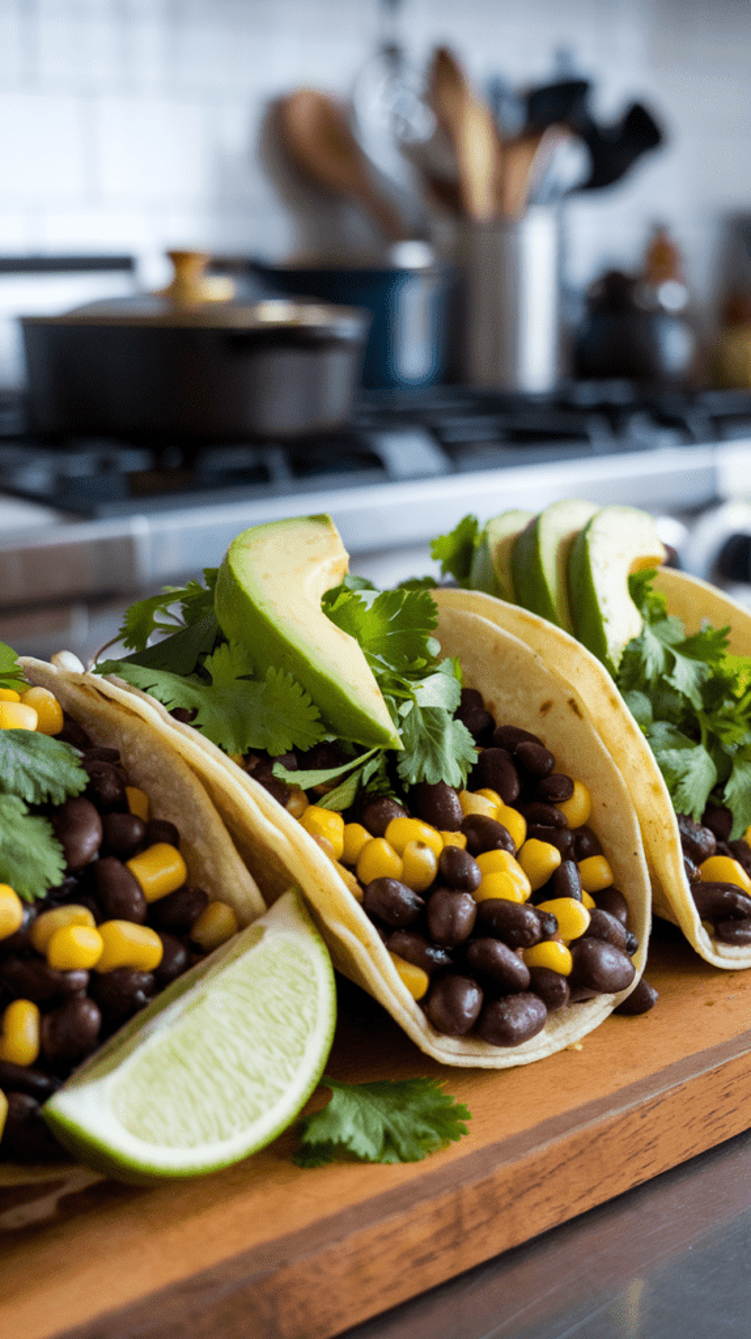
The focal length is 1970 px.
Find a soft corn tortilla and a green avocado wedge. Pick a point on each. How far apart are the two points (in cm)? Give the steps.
Soft corn tortilla: pixel (329, 880), depth ≈ 47.4 cm
Green avocado wedge: pixel (297, 620), depth ≈ 50.2 cm
Offset across the image ≈ 6.4 cm
Depth offset = 50.2 − 47.4 = 2.8 cm
Distance = √(offset across the image² + depth offset²) = √(6.4² + 2.8²) = 7.0 cm
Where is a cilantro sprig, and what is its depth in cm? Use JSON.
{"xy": [381, 1122], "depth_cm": 46.7}
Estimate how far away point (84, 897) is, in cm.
46.5
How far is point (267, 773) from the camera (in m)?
0.50
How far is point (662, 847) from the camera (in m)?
0.54
